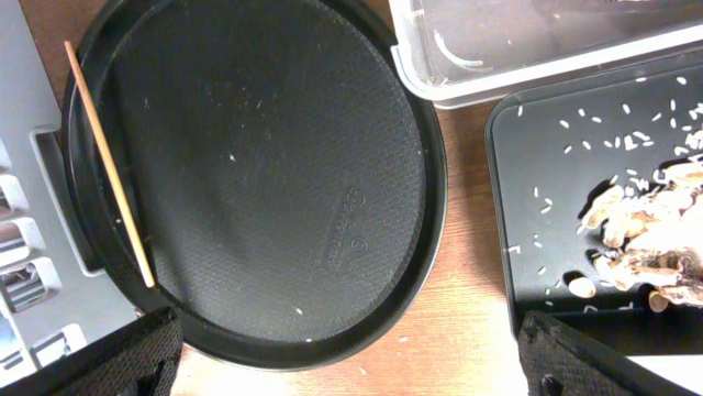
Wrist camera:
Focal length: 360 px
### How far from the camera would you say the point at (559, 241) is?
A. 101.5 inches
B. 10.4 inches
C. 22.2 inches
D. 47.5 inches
B

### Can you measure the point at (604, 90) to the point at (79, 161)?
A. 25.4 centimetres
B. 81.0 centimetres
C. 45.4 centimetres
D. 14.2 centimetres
C

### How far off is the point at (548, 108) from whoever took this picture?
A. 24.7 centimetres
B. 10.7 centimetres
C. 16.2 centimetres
A

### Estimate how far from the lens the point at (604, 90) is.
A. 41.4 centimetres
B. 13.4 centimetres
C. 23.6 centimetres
C

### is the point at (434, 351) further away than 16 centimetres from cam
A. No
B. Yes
B

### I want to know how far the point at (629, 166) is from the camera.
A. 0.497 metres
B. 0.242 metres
B

